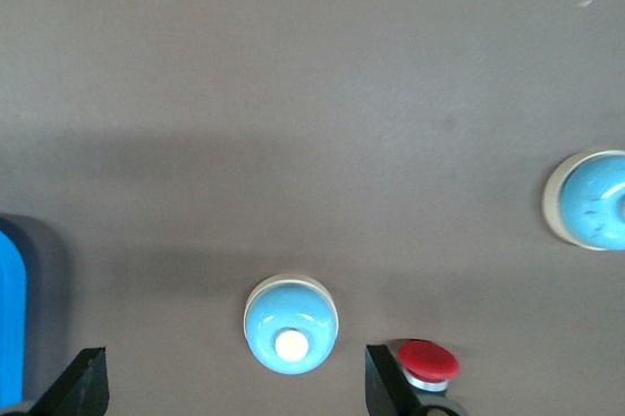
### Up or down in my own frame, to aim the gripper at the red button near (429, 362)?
down

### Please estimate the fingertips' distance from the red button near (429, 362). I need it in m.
roughly 0.172 metres

